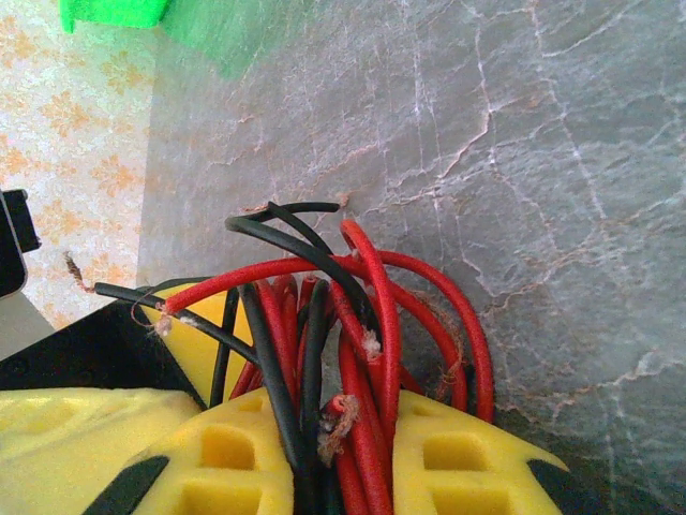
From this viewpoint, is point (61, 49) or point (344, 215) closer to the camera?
point (344, 215)

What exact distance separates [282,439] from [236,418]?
0.033 ft

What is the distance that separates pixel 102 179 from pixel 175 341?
53.2 centimetres

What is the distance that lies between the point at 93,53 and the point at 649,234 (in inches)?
26.79

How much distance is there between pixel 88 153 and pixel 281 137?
1.662 feet

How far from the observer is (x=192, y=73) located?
13.69 inches

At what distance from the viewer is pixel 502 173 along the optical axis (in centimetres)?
9.1

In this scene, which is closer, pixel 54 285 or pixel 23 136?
pixel 23 136

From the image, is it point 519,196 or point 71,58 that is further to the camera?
point 71,58

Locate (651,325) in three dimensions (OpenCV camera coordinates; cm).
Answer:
(4.8, 1.1, 6.6)

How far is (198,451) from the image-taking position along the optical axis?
0.211 ft

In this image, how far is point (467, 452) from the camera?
6.6 centimetres

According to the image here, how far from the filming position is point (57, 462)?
0.075m

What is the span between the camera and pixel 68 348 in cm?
14.3

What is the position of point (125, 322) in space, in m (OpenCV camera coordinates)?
(-0.084, 0.026, 0.159)

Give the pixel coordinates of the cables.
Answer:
[370, 279]

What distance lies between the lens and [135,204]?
1.991ft

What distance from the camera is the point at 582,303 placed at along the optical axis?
0.246 ft
